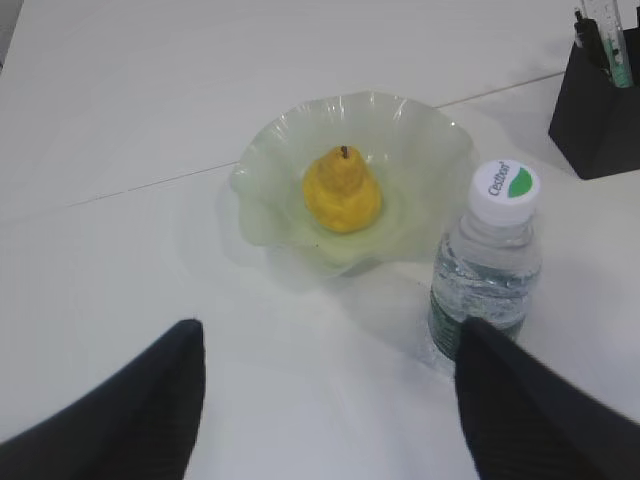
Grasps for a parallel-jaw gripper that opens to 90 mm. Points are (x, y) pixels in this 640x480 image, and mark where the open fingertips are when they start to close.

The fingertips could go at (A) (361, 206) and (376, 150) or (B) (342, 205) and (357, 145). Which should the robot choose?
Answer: B

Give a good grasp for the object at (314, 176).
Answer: [[296, 176], [388, 171]]

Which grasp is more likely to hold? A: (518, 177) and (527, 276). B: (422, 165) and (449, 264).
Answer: A

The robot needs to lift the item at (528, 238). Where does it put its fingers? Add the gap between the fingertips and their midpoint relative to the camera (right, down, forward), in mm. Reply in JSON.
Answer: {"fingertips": [[464, 180], [565, 246]], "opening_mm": 65, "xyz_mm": [103, -7, 266]}

